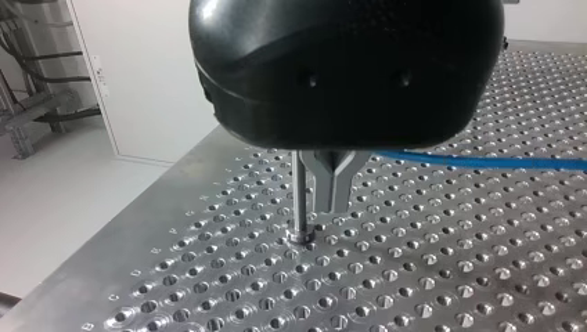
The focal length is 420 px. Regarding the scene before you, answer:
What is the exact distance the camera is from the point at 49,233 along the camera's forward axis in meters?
1.370

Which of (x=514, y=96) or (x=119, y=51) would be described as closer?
(x=514, y=96)

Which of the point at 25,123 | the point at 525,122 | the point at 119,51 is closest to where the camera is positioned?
the point at 525,122

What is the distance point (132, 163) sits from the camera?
1.713 metres

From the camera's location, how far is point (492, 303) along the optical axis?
222 millimetres

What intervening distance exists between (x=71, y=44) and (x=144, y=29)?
1.967ft

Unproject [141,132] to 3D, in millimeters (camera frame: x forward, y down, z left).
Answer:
(1626, -166, 598)

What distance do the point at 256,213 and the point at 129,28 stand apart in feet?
4.310

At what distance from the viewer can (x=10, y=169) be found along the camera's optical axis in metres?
1.714

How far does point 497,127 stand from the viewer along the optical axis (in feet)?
1.279

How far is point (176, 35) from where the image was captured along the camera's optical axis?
4.404ft

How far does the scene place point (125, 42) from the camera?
1423 millimetres

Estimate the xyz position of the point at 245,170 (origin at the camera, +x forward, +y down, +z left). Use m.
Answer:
(0.344, -0.004, 0.042)

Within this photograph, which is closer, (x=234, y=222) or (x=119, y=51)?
(x=234, y=222)

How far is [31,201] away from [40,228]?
194mm

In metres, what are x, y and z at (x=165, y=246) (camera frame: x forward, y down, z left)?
(0.269, 0.046, 0.084)

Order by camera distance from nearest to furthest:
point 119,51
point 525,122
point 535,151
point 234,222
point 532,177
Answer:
1. point 234,222
2. point 532,177
3. point 535,151
4. point 525,122
5. point 119,51

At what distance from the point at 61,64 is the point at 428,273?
200.3 centimetres

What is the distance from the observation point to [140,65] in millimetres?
1455

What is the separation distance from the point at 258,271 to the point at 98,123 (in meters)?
1.991

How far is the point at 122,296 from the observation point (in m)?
0.236

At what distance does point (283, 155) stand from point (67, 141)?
1.847 metres

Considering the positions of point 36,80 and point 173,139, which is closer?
point 173,139
